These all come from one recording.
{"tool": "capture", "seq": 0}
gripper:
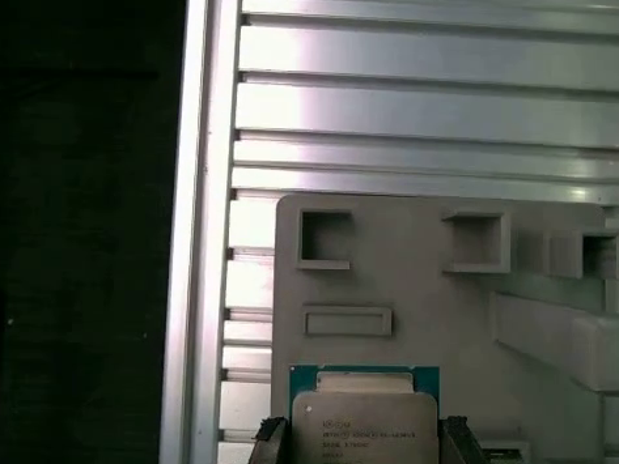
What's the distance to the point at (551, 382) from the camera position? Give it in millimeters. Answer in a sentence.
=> Seen from the camera, the point at (551, 382) lies at a depth of 330 mm.
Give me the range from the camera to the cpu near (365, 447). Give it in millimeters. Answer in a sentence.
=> Measured from the camera, the cpu near (365, 447) is 148 mm away.
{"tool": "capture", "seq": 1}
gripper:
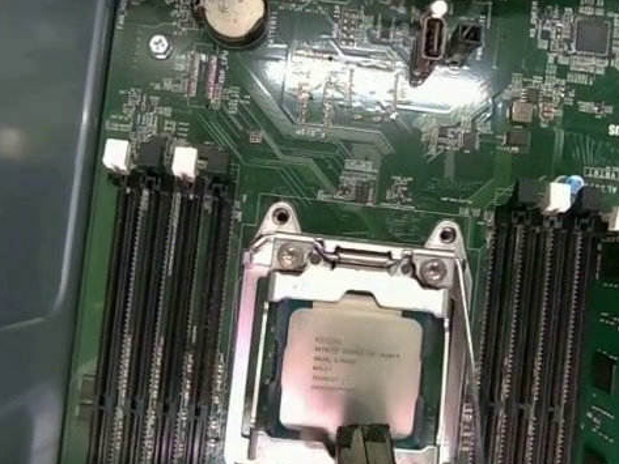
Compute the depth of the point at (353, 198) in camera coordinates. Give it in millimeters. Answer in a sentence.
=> From the viewpoint of this photo, the point at (353, 198) is 174 mm away.
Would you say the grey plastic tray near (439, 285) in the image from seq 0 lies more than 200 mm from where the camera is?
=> yes
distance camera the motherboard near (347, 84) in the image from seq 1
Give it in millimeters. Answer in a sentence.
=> The z-distance from the camera to the motherboard near (347, 84) in the image from seq 1 is 176 mm.
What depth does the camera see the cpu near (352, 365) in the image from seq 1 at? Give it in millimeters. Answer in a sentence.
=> The distance from the camera to the cpu near (352, 365) in the image from seq 1 comes out to 164 mm.
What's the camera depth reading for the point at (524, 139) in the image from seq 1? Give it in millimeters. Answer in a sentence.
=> The camera sees the point at (524, 139) in the image from seq 1 at a depth of 173 mm.
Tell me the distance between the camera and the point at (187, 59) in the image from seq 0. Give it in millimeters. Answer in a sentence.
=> Judging by eye, the point at (187, 59) in the image from seq 0 is 351 mm from the camera.
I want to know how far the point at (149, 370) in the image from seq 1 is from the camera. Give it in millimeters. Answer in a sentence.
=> The point at (149, 370) in the image from seq 1 is at a depth of 171 mm.
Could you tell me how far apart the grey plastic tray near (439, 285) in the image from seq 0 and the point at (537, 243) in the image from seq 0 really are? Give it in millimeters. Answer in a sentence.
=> The distance of the grey plastic tray near (439, 285) in the image from seq 0 from the point at (537, 243) in the image from seq 0 is about 71 mm.
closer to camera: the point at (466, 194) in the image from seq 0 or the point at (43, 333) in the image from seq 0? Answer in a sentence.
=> Comparing the point at (466, 194) in the image from seq 0 and the point at (43, 333) in the image from seq 0, the smaller distance from the camera belongs to the point at (466, 194) in the image from seq 0.
